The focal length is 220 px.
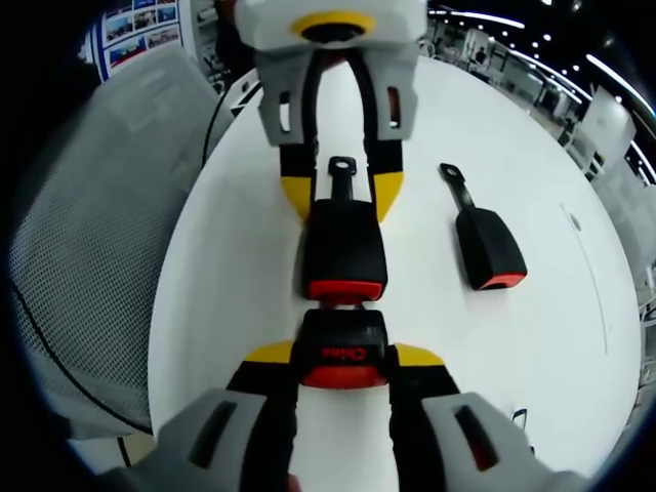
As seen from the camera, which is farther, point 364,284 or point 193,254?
point 193,254

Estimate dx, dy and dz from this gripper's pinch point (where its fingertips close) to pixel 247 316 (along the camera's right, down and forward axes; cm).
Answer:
(-6.3, -1.7, 0.9)

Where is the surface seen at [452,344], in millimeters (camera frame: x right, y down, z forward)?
(83, 67, 127)

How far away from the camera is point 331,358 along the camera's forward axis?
9.9 centimetres

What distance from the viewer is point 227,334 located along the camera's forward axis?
0.127m

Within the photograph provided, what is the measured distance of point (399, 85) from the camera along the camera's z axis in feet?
0.301

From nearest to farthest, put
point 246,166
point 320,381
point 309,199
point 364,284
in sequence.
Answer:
point 320,381 → point 364,284 → point 309,199 → point 246,166

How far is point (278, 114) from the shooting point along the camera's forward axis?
0.106 m

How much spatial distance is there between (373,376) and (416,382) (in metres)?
0.032

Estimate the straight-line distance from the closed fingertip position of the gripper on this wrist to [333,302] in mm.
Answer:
31

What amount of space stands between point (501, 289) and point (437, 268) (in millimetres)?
70

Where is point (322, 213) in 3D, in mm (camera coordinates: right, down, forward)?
(-8, -25, 143)

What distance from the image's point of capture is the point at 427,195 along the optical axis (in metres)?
0.196

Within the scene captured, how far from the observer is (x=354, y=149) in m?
0.228

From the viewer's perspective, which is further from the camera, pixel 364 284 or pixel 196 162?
pixel 196 162

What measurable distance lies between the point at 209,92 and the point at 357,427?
427mm

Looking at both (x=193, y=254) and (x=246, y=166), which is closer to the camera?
(x=193, y=254)

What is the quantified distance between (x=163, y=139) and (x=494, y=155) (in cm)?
47.0

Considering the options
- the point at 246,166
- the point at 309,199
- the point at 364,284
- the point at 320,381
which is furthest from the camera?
the point at 246,166

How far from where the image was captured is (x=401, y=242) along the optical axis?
167 mm

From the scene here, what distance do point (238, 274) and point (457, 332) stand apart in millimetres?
167

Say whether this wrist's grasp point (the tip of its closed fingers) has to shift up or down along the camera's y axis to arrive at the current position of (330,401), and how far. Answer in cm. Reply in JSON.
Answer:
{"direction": "down", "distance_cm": 3.0}

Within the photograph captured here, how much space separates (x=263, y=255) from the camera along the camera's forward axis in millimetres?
158

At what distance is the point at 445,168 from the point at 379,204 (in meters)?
0.128

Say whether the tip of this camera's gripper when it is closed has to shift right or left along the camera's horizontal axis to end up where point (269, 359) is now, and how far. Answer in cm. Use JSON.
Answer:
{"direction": "left", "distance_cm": 3.3}

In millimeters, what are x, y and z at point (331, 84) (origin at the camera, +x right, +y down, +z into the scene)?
(-7, -352, 361)

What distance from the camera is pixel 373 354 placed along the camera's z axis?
0.101m
